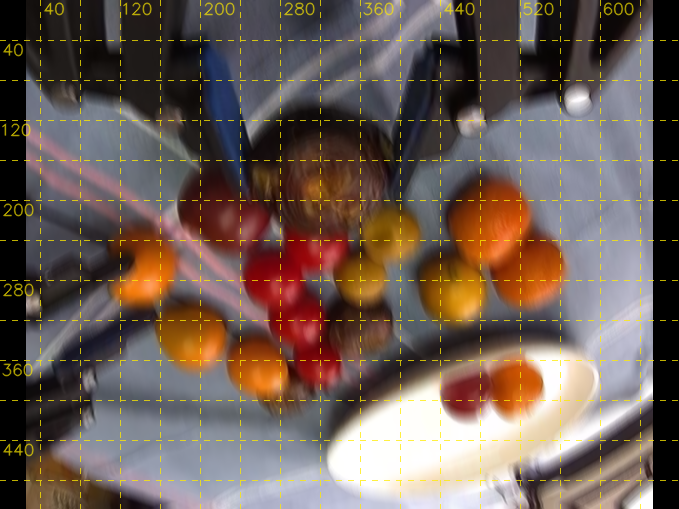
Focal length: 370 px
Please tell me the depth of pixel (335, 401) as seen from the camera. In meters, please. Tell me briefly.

In camera coordinates, pixel (335, 401) has a depth of 0.272 meters.

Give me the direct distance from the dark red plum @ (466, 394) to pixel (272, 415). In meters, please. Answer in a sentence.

distance from the dark red plum @ (466, 394) to pixel (272, 415) is roughly 0.150 meters

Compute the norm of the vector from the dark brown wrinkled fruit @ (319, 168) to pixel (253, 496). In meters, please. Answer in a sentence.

In the real scene, the dark brown wrinkled fruit @ (319, 168) and pixel (253, 496) are separated by 0.458 meters, point to point.

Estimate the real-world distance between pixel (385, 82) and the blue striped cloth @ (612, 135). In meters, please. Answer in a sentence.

The estimated distance from the blue striped cloth @ (612, 135) to pixel (385, 82) is 0.136 meters.

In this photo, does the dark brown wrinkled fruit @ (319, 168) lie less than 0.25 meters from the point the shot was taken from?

yes

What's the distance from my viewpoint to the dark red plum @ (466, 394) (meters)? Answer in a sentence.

The photo places the dark red plum @ (466, 394) at a depth of 0.224 meters.

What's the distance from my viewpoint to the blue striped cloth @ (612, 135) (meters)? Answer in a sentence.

The distance from the camera to the blue striped cloth @ (612, 135) is 0.156 meters.

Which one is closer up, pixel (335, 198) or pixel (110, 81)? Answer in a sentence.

Between pixel (335, 198) and pixel (110, 81), the one more in the foreground is pixel (110, 81).

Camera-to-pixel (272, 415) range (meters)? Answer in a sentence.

From the viewpoint of this photo, pixel (272, 415) is 0.265 meters away.

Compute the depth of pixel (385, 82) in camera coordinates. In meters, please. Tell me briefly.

The z-distance from the camera to pixel (385, 82) is 0.140 meters.

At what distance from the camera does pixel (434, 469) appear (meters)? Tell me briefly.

Pixel (434, 469) lies at roughly 0.351 meters from the camera.

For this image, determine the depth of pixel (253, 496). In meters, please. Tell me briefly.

The range from the camera to pixel (253, 496) is 0.391 meters.

